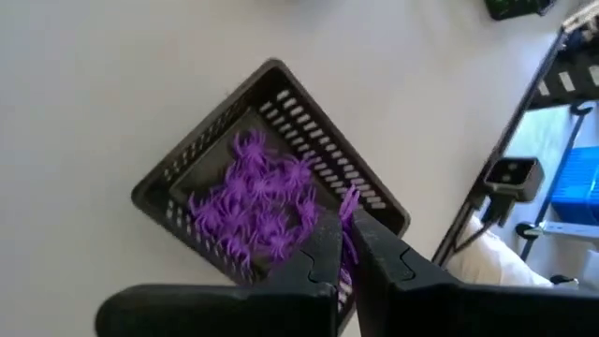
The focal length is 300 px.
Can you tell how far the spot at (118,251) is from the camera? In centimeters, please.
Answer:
19.3 cm
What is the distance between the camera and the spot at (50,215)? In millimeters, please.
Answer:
176 mm
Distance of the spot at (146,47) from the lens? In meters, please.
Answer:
0.202 m
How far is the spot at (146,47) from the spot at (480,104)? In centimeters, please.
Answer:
38.3 cm
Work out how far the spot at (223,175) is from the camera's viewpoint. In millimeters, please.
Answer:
221 mm
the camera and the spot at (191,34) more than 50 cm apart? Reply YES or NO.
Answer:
NO
